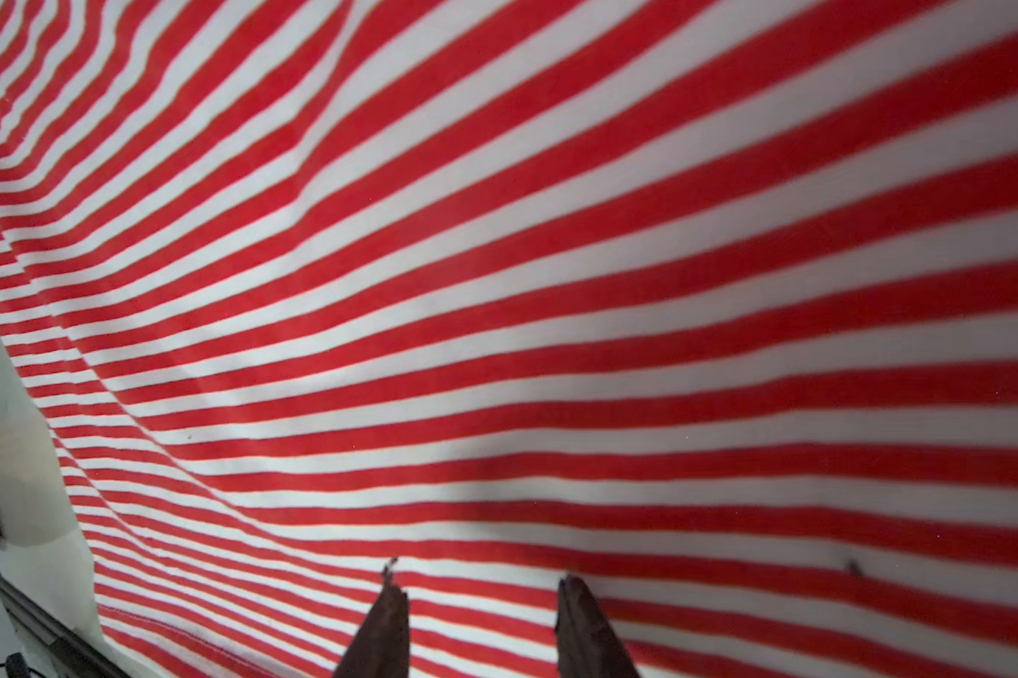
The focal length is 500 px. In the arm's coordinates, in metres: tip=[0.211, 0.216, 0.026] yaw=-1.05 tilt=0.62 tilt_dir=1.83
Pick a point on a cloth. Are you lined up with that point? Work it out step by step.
Cloth: at (655, 249)
Going straight down, the gripper lands at: (513, 560)
Offset right in the image ≈ 0.023 m
Offset up in the image ≈ 0.065 m
Image right, in the arm's axes = (cos(yaw), sin(yaw)) = (cos(-1.05), sin(-1.05)) = (0.498, -0.867)
Image up, in the arm's axes = (-sin(yaw), cos(yaw)) = (0.867, 0.498)
Move = offset right × image right + offset up × image up = 0.023 × (0.498, -0.867) + 0.065 × (0.867, 0.498) = (0.068, 0.012) m
Target = tip + move = (0.211, 0.216) + (0.068, 0.012) = (0.279, 0.228) m
Length of the move = √(0.068² + 0.012²) = 0.069 m
Lined up (within 0.02 m)? 0.069 ≥ 0.02, so no
